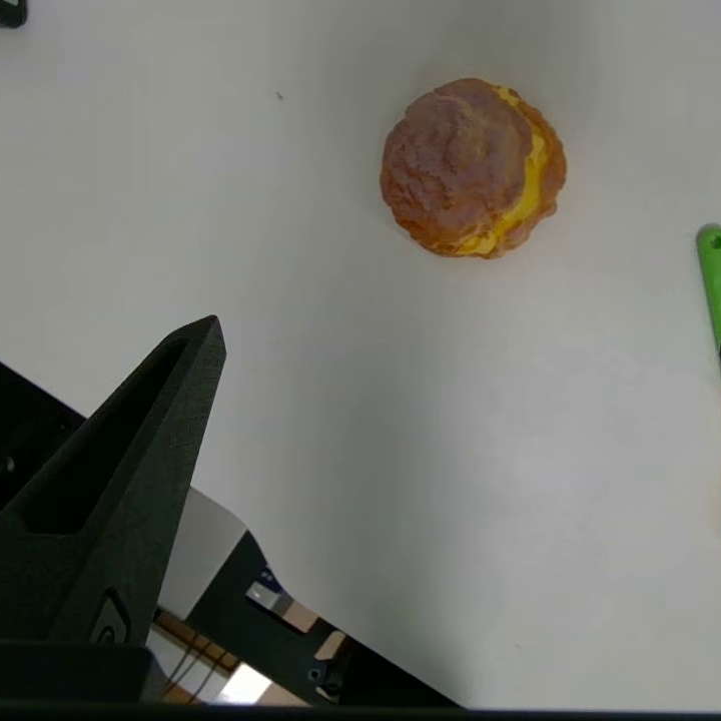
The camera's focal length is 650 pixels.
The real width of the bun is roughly 7 cm.
